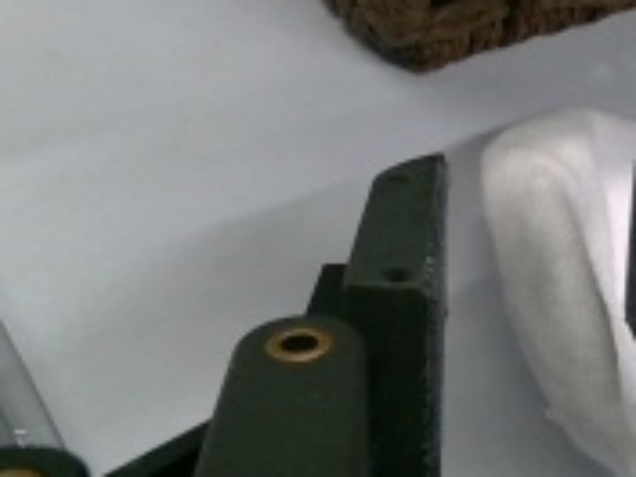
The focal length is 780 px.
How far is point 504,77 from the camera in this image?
0.517ft

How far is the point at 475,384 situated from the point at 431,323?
42mm

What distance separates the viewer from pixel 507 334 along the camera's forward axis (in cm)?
10.8

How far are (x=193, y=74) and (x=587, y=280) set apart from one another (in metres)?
0.076

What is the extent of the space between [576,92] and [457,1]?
37 mm

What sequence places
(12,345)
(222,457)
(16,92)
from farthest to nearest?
(16,92)
(12,345)
(222,457)

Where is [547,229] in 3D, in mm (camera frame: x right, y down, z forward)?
(34, -1, 111)

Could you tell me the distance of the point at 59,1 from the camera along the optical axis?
0.143m

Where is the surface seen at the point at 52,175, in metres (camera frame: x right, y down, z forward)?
(-0.038, -0.009, 0.123)

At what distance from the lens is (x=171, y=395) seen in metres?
0.107

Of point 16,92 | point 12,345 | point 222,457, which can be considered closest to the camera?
point 222,457

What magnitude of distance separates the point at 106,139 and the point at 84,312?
0.031 metres

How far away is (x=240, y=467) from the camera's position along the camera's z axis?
0.059 m

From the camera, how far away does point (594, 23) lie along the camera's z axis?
175 millimetres

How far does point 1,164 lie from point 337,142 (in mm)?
51

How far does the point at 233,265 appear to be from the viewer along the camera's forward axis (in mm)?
120

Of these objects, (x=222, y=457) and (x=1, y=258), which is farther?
(x=1, y=258)

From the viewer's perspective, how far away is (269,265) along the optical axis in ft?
0.397

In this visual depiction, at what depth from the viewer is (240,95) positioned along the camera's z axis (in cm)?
13.9

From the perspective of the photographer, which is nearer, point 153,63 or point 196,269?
point 196,269

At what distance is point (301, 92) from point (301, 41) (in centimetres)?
1.3

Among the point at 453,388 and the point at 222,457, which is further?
the point at 453,388

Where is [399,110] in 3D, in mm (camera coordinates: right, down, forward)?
(15, -24, 146)
